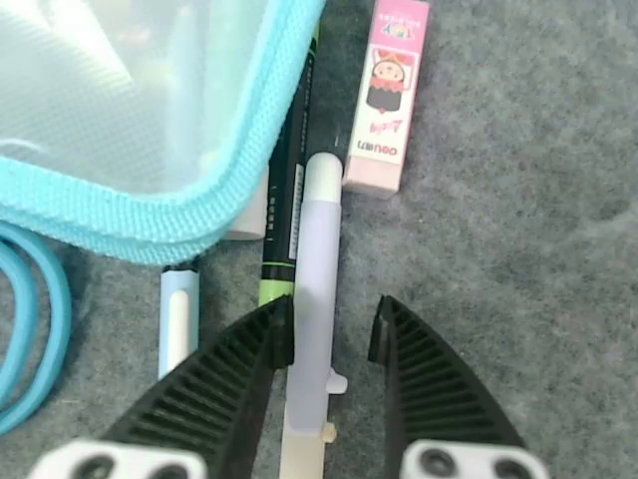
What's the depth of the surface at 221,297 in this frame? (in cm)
The camera is 13.4 cm from the surface at 221,297.
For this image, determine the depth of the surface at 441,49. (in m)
It's roughly 0.147 m from the lens.
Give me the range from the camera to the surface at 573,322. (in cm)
About 14.0 cm.
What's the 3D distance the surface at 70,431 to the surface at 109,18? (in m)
Looks like 0.123 m.
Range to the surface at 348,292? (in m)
The camera is 0.136 m from the surface at 348,292.
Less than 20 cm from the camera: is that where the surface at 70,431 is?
yep
